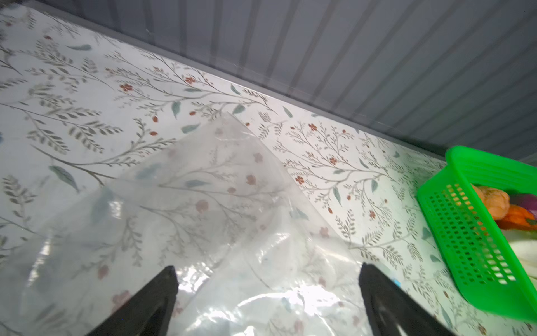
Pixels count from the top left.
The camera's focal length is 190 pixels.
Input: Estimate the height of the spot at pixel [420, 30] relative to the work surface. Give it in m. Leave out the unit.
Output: 0.176
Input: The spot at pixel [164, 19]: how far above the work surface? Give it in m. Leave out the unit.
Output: 0.031
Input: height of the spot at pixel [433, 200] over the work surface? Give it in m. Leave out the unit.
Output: 0.031
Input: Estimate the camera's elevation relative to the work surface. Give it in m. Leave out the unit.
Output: 0.233
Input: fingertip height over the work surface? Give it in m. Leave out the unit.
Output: 0.132
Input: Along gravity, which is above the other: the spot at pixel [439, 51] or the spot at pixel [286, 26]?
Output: spot at pixel [439, 51]
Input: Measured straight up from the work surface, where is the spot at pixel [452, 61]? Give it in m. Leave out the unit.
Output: 0.162
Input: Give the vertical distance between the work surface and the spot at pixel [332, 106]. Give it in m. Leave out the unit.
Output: 0.000
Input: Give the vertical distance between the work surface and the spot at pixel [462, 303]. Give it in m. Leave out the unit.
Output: 0.000
